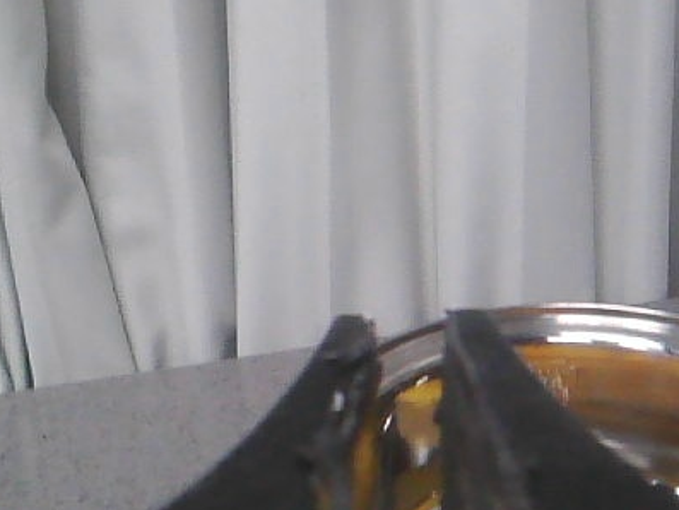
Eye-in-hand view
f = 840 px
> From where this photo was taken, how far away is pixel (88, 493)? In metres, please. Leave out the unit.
0.574
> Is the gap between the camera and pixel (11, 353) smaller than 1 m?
Yes.
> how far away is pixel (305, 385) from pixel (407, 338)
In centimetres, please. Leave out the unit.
34.1
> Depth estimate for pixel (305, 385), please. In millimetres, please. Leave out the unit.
92
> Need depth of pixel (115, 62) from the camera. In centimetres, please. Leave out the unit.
66.0
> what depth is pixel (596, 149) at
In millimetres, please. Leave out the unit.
747
